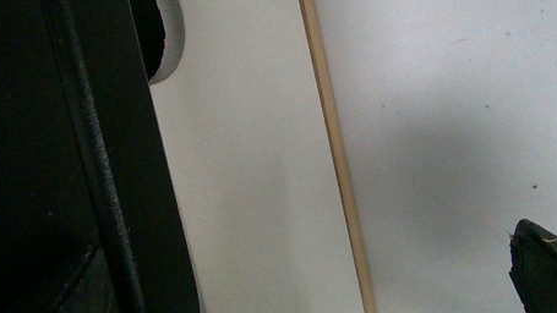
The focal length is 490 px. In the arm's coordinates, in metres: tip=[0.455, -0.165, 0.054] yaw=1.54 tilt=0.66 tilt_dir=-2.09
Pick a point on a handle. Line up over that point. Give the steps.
Handle: at (23, 67)
Where the gripper would land: (446, 120)
Gap right in the image ≈ -0.033 m
Gap up in the image ≈ 0.033 m
Image right, in the arm's axes = (cos(yaw), sin(yaw)) = (cos(1.54), sin(1.54)) = (0.031, 1.000)
Image up, in the arm's axes = (-sin(yaw), cos(yaw)) = (-1.000, 0.031)
Move = gap right * image right + gap up * image up = -0.033 * (0.031, 1.000) + 0.033 * (-1.000, 0.031) = (-0.034, -0.032) m
Goal = tip + move = (0.455, -0.165) + (-0.034, -0.032) = (0.421, -0.197) m
Length of the move = sqrt((-0.034)^2 + (-0.032)^2) = 0.047 m
Lined up before moving (within 0.02 m)? 0.047 >= 0.02, so no
